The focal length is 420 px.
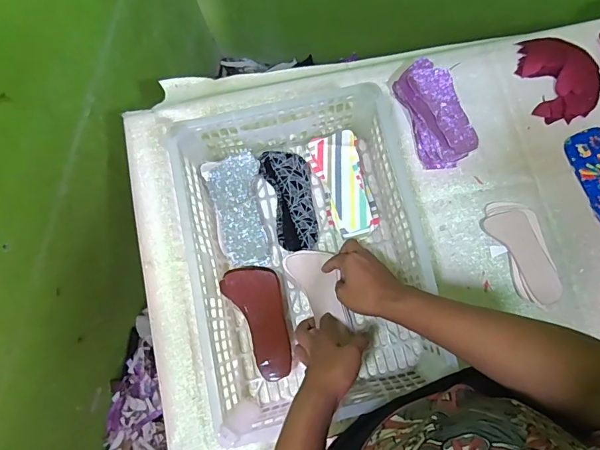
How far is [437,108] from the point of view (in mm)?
702

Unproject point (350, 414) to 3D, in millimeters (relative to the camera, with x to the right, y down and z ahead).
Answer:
(64, 240, 534)

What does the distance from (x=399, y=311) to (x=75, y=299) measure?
767 millimetres

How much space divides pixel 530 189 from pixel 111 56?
0.896 meters

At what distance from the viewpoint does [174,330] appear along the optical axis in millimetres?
684

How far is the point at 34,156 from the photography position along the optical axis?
789 mm

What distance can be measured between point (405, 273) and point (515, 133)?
0.325 m

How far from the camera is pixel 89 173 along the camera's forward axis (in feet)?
3.093

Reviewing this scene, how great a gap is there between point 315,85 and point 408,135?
0.192 meters

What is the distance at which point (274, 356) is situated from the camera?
0.636 meters

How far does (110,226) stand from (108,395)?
48.3cm

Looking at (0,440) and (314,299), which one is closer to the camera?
(314,299)

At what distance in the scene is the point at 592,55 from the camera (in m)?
0.732

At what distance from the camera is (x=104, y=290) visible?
106.4 cm

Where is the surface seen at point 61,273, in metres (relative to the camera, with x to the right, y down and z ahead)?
(-0.486, 0.099, 0.916)

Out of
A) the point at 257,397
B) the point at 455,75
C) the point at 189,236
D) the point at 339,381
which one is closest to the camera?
the point at 339,381

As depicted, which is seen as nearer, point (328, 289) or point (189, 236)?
point (189, 236)

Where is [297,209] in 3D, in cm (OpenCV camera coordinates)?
(-0.4, -2.6, 70.7)

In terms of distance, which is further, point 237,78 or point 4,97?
point 237,78

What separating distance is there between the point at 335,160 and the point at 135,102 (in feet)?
2.052

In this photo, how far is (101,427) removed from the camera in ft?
3.839

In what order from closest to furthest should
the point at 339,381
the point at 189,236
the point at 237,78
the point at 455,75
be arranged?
the point at 339,381 < the point at 189,236 < the point at 455,75 < the point at 237,78

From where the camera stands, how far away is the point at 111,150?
3.292ft
